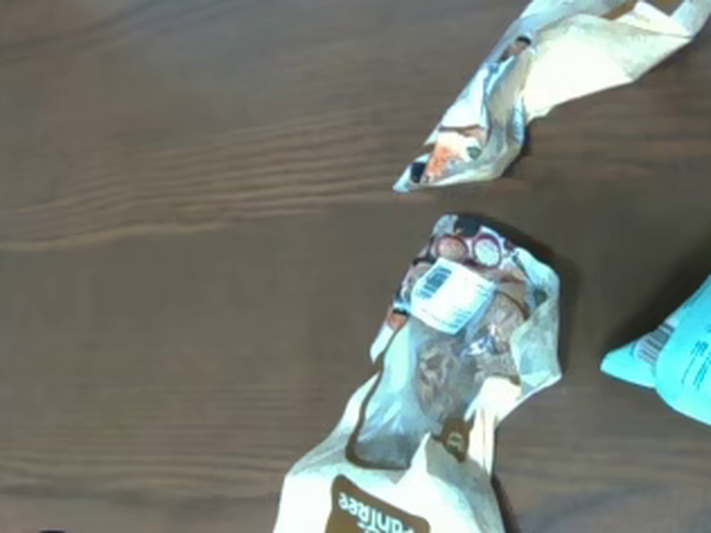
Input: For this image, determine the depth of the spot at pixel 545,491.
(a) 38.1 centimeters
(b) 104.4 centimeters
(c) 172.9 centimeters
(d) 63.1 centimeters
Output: a
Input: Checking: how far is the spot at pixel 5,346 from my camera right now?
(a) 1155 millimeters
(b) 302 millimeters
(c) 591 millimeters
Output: c
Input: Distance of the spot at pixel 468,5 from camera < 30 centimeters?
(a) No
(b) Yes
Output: a
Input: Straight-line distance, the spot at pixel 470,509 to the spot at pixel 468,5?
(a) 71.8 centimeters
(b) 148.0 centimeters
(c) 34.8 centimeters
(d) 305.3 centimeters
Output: c
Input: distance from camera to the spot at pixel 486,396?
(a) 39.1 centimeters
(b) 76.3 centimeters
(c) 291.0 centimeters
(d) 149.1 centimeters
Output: a
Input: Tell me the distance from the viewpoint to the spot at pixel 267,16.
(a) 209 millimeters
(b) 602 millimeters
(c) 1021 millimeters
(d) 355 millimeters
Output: b
